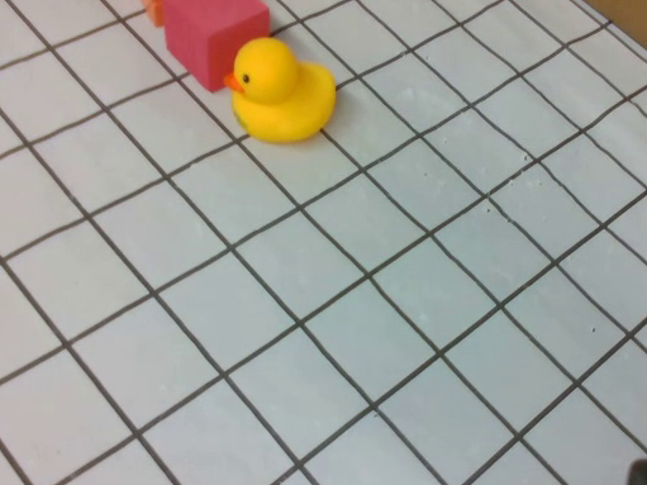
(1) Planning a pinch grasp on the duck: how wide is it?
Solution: 49 millimetres, roughly.
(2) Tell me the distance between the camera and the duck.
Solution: 356 millimetres from the camera.
